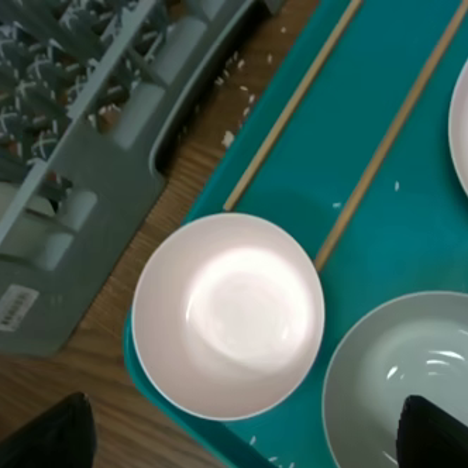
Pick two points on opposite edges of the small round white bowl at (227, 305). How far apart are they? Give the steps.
Physical span ~ 12.0 cm
Opposite edges: (228, 213), (228, 419)
Span in pixels = 419 - 213 = 206 px
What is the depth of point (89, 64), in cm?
37.8
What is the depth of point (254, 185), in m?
0.33
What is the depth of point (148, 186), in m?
0.34
